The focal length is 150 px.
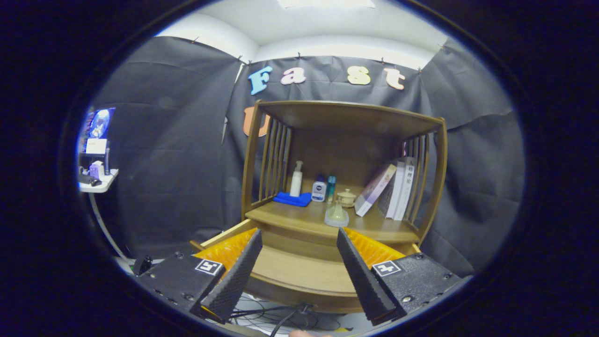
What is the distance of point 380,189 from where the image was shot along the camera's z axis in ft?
1.561

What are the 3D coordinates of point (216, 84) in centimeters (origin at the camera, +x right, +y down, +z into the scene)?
(-78.0, -88.3, 95.9)

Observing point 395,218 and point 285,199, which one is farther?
point 285,199

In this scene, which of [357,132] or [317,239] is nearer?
[317,239]

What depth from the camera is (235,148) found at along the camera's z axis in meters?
1.170

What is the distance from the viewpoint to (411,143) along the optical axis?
477mm

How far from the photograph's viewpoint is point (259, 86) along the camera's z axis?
1.159 meters

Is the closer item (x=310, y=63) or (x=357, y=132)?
(x=357, y=132)

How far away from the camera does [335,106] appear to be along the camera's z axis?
0.370m

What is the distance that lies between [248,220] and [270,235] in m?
0.137

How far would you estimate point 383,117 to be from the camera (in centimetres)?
38.0

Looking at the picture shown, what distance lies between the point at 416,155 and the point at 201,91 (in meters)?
1.487

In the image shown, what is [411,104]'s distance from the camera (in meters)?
0.831

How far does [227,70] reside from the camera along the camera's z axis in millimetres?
1006

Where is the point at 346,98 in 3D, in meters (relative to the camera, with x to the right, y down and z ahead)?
(0.326, -0.638, 1.005)

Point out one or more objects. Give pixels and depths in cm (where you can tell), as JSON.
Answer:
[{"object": "clear lid", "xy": [336, 216]}, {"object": "drawer", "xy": [299, 271], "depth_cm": 31.0}]

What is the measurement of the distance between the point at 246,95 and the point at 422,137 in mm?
1407

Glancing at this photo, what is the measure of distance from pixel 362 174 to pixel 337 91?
2.693 ft
